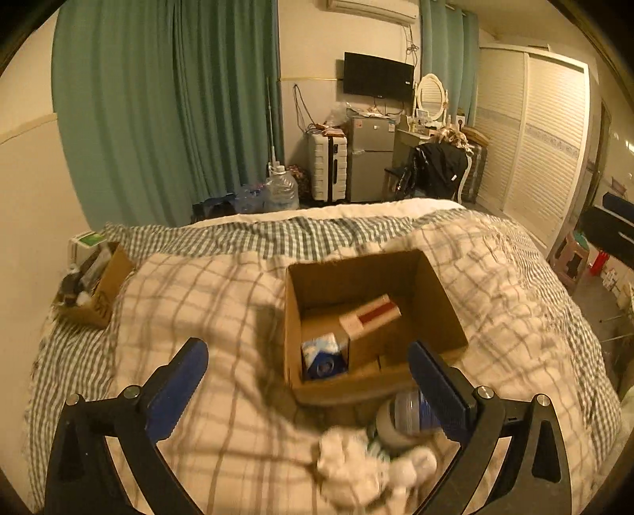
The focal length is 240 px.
camera to the point at <350, 311> distance pls
Round it.
=> 0.4 metres
Given the point at <160, 196> and the point at <212, 197>, return the one closer to the camera.
=> the point at <160, 196>
Let me know the depth of the point at <236, 464>. Round it.
=> 0.2 metres
camera to the point at <192, 151> distance pls
Round it.
=> 1.9 metres
